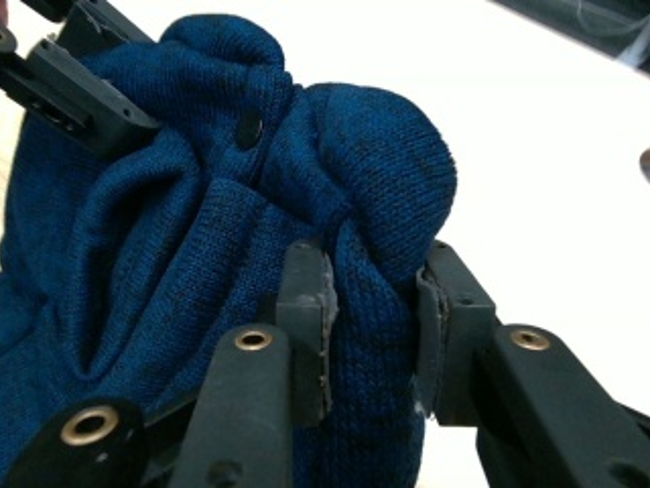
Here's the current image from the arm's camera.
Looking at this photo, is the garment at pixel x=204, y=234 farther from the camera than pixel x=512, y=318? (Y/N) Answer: N
